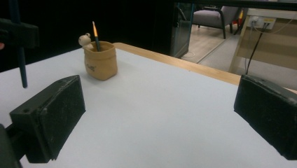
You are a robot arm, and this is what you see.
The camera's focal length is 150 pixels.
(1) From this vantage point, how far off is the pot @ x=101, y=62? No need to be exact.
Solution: 354 mm
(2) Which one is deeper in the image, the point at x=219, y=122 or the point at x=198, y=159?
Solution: the point at x=219, y=122
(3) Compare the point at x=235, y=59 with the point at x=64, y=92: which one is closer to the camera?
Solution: the point at x=64, y=92
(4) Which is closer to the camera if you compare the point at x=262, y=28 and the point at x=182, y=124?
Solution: the point at x=182, y=124
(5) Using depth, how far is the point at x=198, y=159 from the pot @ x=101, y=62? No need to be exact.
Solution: 277 mm
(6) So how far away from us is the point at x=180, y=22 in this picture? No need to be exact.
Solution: 1623 mm
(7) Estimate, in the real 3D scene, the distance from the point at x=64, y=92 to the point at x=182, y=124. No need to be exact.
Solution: 225 mm
